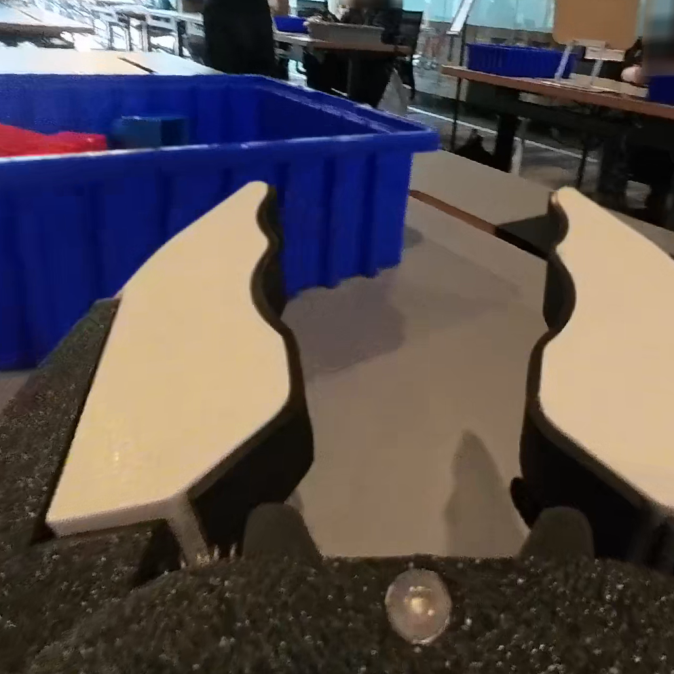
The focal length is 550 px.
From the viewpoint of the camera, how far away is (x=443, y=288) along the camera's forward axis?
36.8 centimetres

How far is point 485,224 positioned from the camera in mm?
480

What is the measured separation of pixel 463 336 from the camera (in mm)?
317

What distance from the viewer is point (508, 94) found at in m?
1.91

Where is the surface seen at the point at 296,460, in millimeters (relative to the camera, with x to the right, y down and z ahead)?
(-4, 15, 79)

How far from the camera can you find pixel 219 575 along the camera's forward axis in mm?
58

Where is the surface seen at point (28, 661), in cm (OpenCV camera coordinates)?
(-2.6, 2.7, 6.0)

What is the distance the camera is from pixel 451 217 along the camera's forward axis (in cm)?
48.6

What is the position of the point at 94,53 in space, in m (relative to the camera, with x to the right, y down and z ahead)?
(-0.629, -0.769, 1.445)

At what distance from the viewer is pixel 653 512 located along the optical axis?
0.06 meters

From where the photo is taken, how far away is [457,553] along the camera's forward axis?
0.20 m

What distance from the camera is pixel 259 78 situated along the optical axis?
0.51m
